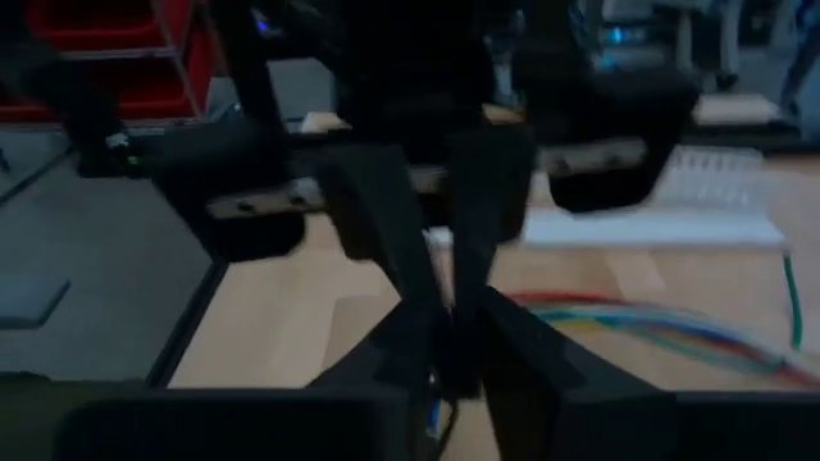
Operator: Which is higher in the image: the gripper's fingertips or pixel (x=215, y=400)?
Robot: The gripper's fingertips.
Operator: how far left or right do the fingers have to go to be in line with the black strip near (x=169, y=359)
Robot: Left 21.1 centimeters.
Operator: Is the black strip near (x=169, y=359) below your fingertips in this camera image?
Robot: Yes.
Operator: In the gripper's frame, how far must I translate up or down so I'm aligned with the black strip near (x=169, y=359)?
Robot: Down 16.1 centimeters.
